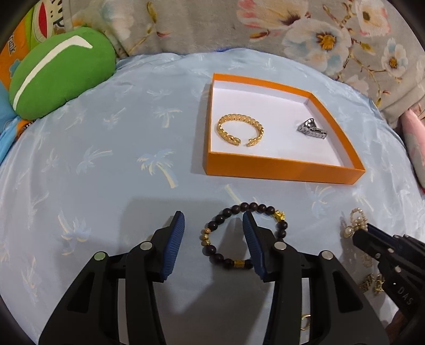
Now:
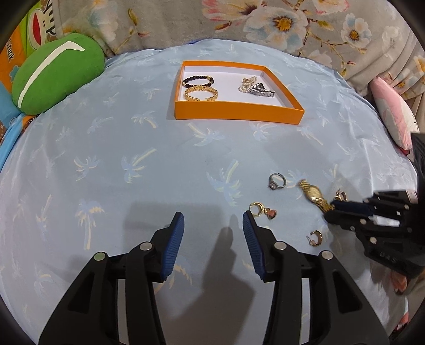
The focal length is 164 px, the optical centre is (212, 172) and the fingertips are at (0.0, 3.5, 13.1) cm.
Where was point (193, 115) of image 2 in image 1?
[232, 172]
